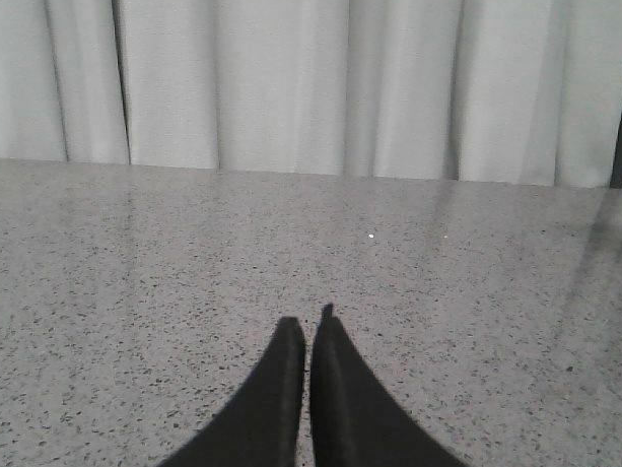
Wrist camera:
Input: camera to the spot at 388,69 distance pls
Measure in inches. Round it.
Output: 24 inches.
Input: Which sits in front relative to the camera, the spot at 526,256 or the spot at 353,38?
Output: The spot at 526,256.
Input: I'd like the distance from the camera to the spot at 423,324. Measure in inches. Round it.
Output: 13 inches.
Input: Estimate the camera's range to the spot at 221,136. Measure in inches. Round it.
Output: 25 inches.
Input: How far away does the spot at 44,51 sit from the point where this was shot (inches)? Round it.
Output: 22 inches.
Input: Find the distance between the spot at 390,65 and the camera. Measure in inches. Round it.
Output: 23 inches.
